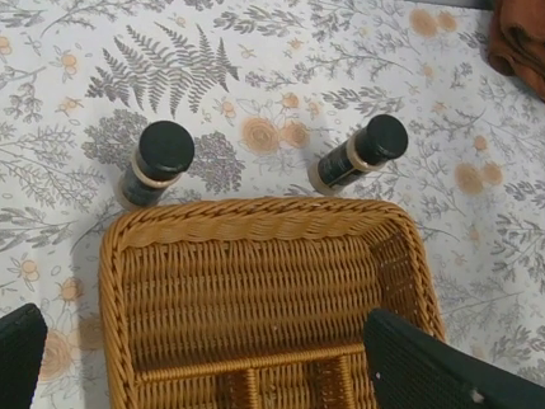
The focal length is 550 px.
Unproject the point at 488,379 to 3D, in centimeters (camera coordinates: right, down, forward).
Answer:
(3.7, 3.1, 9.7)

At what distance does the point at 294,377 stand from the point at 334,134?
0.849 ft

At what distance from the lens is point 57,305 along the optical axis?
418 mm

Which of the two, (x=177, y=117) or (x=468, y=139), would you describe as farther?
(x=468, y=139)

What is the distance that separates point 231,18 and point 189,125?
0.138 m

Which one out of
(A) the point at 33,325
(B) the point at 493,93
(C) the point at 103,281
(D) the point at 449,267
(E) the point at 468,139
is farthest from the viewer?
(B) the point at 493,93

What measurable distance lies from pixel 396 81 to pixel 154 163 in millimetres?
373

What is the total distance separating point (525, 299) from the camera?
0.640m

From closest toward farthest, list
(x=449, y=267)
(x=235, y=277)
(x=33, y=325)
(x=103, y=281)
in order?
(x=33, y=325), (x=103, y=281), (x=235, y=277), (x=449, y=267)

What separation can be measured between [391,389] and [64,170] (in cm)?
39.3

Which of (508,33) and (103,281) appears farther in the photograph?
(508,33)

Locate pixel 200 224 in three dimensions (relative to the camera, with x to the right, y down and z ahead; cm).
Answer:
(-5.9, 1.6, 43.7)

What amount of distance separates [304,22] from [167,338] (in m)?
0.380

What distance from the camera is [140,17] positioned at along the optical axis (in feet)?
1.757

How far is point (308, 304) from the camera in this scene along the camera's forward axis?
0.508 meters

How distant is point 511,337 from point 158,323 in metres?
0.396

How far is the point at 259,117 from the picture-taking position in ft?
1.836

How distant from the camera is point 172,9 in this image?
55.4 centimetres

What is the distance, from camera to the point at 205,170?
514 millimetres

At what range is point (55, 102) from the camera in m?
0.470

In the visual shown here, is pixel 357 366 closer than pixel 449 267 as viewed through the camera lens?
Yes

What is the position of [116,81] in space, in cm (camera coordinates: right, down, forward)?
(-14.6, -11.3, 50.2)

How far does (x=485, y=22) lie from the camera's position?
0.760m
